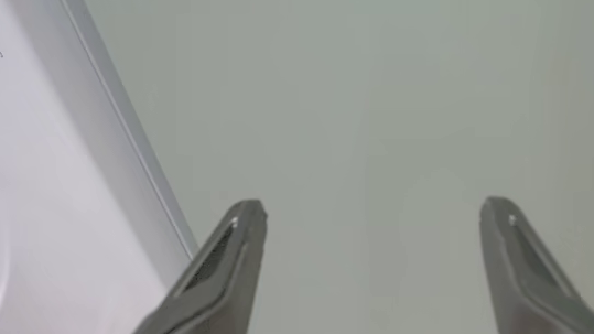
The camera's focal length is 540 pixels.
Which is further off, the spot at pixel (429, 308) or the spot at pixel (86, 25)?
spot at pixel (429, 308)
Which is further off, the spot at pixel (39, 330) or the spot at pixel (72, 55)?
spot at pixel (39, 330)
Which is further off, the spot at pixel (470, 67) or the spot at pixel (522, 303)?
spot at pixel (470, 67)
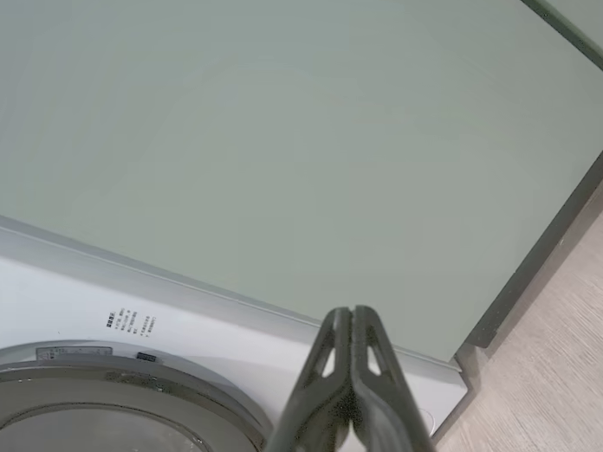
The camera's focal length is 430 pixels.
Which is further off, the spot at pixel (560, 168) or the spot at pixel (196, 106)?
spot at pixel (560, 168)
